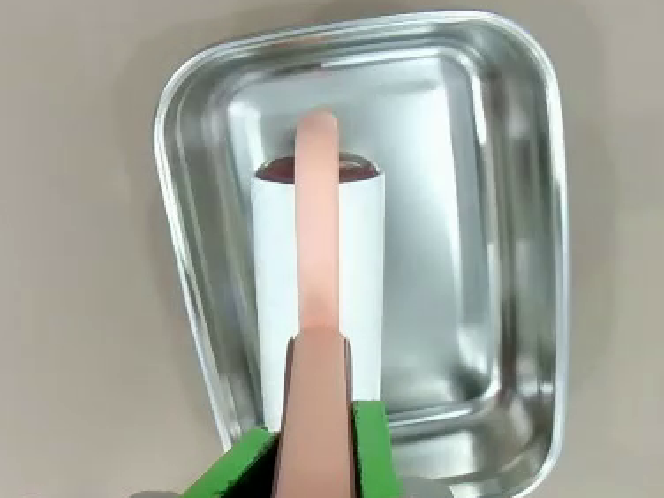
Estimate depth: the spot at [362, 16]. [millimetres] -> about 233 mm
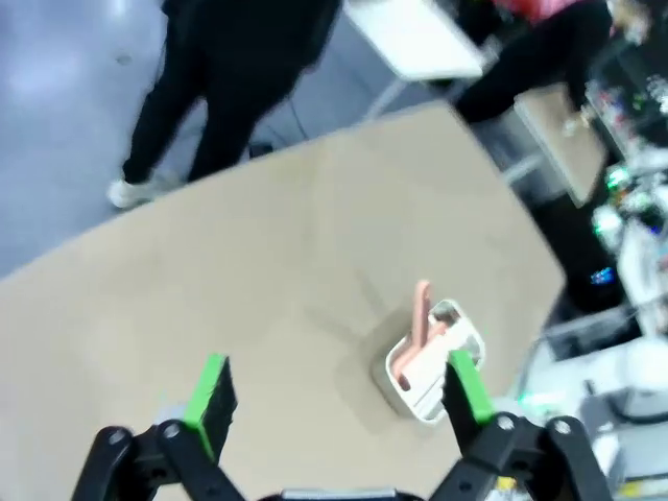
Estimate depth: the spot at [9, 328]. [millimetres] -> about 327 mm
